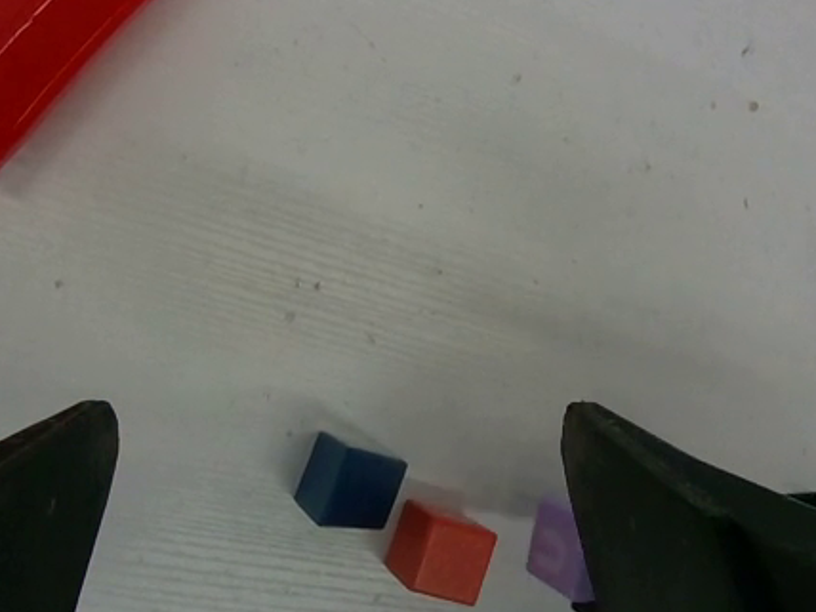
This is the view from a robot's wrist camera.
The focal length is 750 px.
the orange block left or right of hand: Right.
the lilac cube lateral displacement from the gripper axis: 8.6 cm to the right.
the lilac cube approach depth from the fingertips: 5.4 cm.
